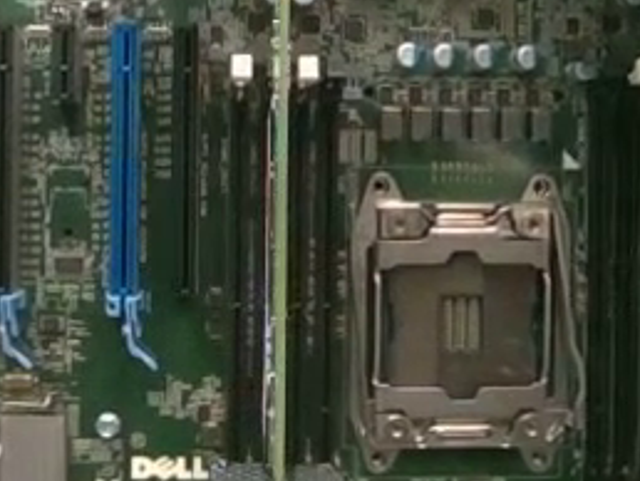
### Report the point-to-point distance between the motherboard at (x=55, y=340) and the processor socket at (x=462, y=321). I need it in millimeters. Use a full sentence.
The distance separating the motherboard at (x=55, y=340) and the processor socket at (x=462, y=321) is roughly 139 millimetres.

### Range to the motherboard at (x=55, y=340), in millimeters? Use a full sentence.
The motherboard at (x=55, y=340) is at a depth of 331 millimetres.

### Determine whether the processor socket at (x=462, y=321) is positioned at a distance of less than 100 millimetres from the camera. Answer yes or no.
No

